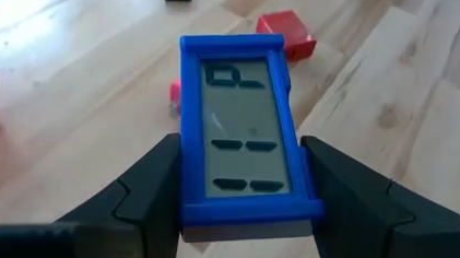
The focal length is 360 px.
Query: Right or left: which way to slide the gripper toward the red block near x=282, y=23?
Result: right
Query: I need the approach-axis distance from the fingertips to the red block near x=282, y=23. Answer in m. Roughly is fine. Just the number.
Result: 0.30
